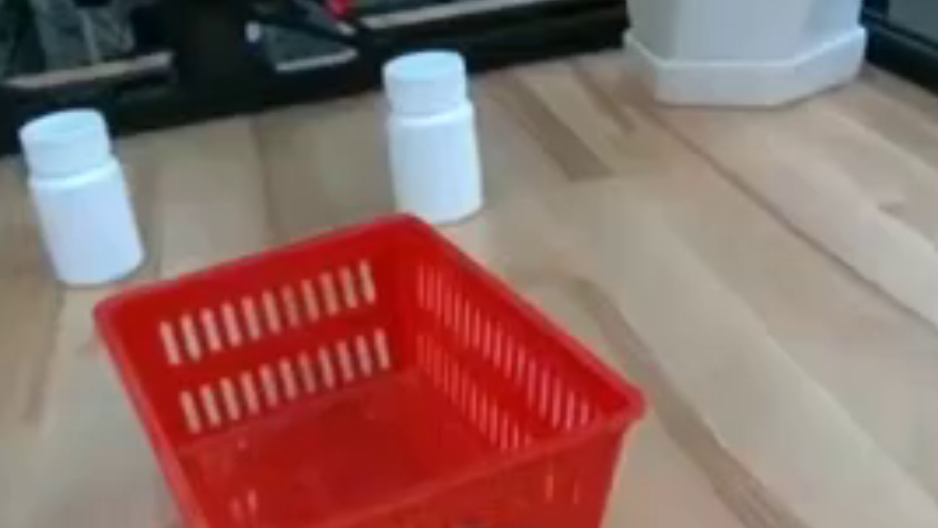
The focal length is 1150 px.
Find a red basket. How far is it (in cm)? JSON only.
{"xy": [379, 410], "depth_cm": 38.8}
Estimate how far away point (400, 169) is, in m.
0.523
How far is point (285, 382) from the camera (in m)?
0.389
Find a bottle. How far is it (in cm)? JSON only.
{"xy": [75, 176], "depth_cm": 49.4}
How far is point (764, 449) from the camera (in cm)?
35.8
